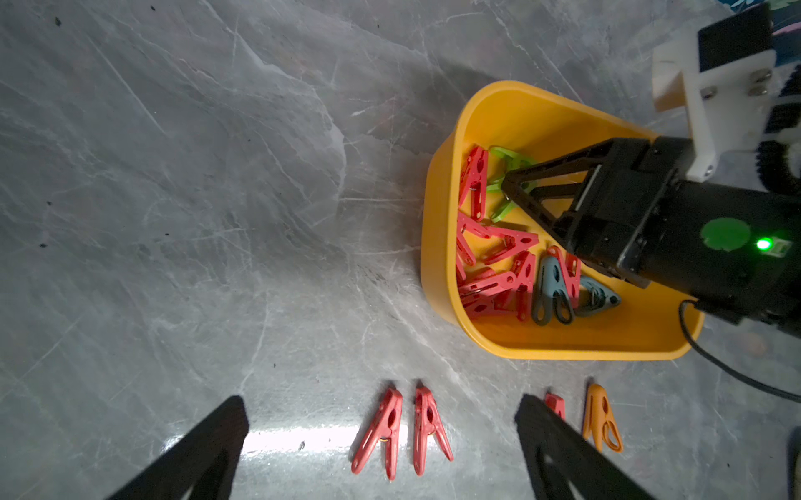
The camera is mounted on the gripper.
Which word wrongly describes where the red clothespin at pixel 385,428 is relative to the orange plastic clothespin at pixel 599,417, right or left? right
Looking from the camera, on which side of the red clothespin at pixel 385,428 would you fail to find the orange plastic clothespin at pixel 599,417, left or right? left
